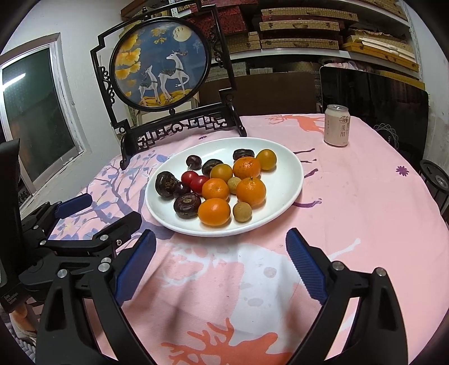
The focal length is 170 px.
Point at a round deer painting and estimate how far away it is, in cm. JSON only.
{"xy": [159, 62], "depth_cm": 38.3}
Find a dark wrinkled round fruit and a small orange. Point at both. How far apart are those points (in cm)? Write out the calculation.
Dark wrinkled round fruit: pixel (186, 205), depth ≈ 23.2 cm
Small orange: pixel (214, 212), depth ≈ 20.3 cm
Offset across the image ≈ 4.0 cm
Depth offset = 23.2 − 20.3 = 2.9 cm
Straight-line distance = √(offset across the image² + depth offset²) = √(4.0² + 2.9²) = 4.9 cm
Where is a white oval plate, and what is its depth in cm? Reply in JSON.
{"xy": [284, 181], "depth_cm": 26.0}
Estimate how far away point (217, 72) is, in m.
1.056
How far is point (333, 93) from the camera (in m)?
0.776
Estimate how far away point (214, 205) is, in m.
0.205
